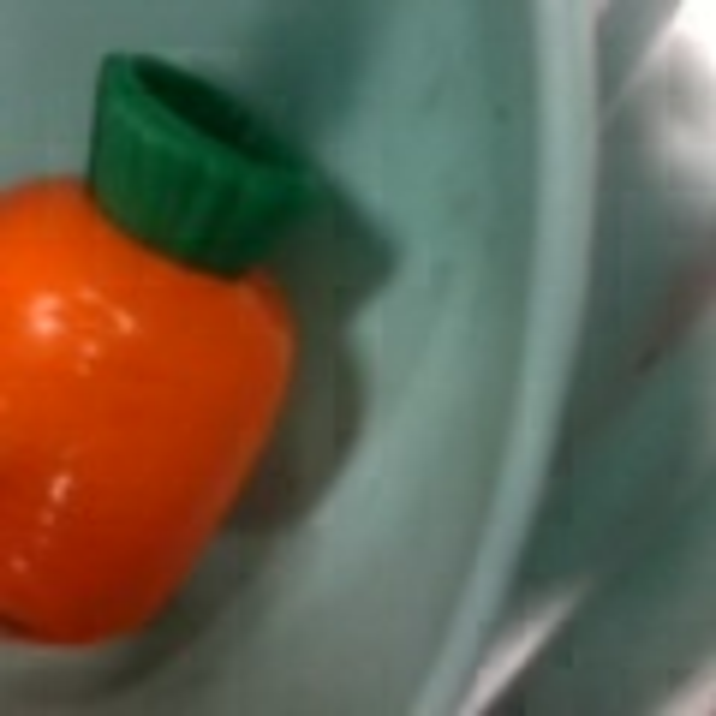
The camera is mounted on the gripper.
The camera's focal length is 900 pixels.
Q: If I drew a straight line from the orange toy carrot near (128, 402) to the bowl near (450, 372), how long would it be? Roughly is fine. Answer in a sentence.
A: The straight-line distance between the orange toy carrot near (128, 402) and the bowl near (450, 372) is 1 inch.
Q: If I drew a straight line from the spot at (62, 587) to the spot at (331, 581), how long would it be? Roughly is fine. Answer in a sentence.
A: The straight-line distance between the spot at (62, 587) and the spot at (331, 581) is 1 inch.
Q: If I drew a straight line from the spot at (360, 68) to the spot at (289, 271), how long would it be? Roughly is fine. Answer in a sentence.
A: The straight-line distance between the spot at (360, 68) and the spot at (289, 271) is 1 inch.
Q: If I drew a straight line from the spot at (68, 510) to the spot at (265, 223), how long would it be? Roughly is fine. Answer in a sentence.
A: The straight-line distance between the spot at (68, 510) and the spot at (265, 223) is 1 inch.
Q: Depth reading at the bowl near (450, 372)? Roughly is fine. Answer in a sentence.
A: The camera sees the bowl near (450, 372) at a depth of 3 inches.
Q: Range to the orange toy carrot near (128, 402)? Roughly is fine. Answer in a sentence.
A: Relative to the camera, the orange toy carrot near (128, 402) sits at a depth of 3 inches.
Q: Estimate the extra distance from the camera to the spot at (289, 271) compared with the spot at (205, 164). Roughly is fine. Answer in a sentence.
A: Subtracting the depth of the spot at (205, 164) from that of the spot at (289, 271) gives 1 inch.
